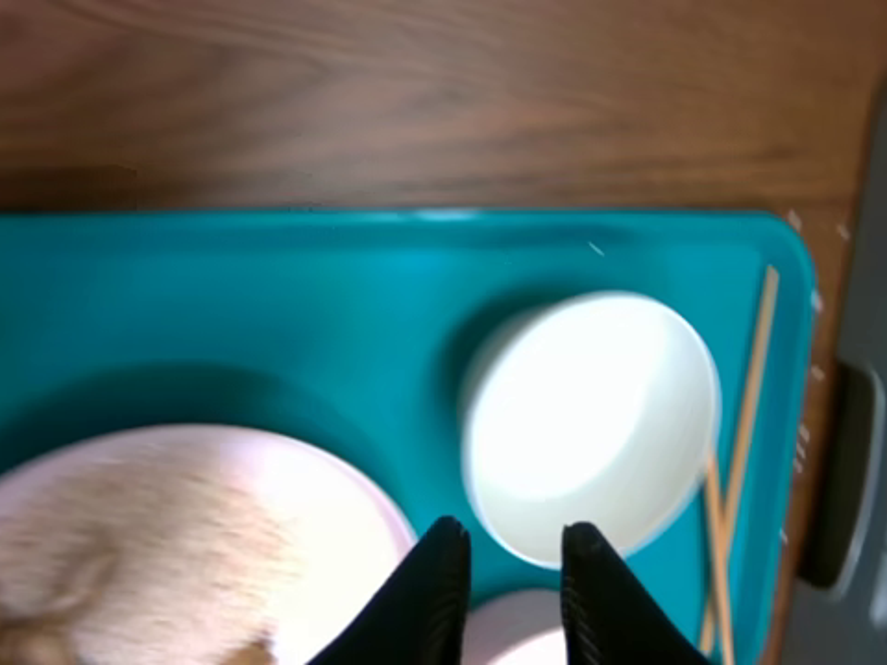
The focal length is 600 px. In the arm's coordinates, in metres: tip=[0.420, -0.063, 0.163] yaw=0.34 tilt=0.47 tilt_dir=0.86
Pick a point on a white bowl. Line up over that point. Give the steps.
White bowl: pixel (592, 398)
Going straight down, the gripper lands at: (351, 330)
Offset right in the picture ≈ 0.113 m
Offset up in the picture ≈ -0.043 m
Picture right, in the arm's axes = (cos(yaw), sin(yaw)) = (cos(0.34), sin(0.34)) = (0.943, 0.333)
Picture up, in the arm's axes = (-sin(yaw), cos(yaw)) = (-0.333, 0.943)
Move = offset right × picture right + offset up × picture up = 0.113 × (0.943, 0.333) + (-0.043) × (-0.333, 0.943) = (0.121, -0.003) m
New position = tip + move = (0.420, -0.063) + (0.121, -0.003) = (0.541, -0.066) m
Distance to move = √(0.121² + (-0.003)²) = 0.121 m
Already lined up (within 0.02 m)? 0.121 ≥ 0.02, so no
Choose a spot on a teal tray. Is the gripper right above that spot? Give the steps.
Teal tray: pixel (291, 324)
Going straight down, the gripper lands at: (351, 330)
Offset right in the picture ≈ -0.023 m
Offset up in the picture ≈ 0.005 m
Picture right, in the arm's axes = (cos(yaw), sin(yaw)) = (cos(0.34), sin(0.34)) = (0.943, 0.333)
Picture up, in the arm's axes = (-sin(yaw), cos(yaw)) = (-0.333, 0.943)
Move = offset right × picture right + offset up × picture up = -0.023 × (0.943, 0.333) + 0.005 × (-0.333, 0.943) = (-0.023, -0.003) m
New position = tip + move = (0.420, -0.063) + (-0.023, -0.003) = (0.397, -0.066) m
Distance to move = √((-0.023)² + (-0.003)²) = 0.023 m
Lined up (within 0.02 m)? 0.023 ≥ 0.02, so no
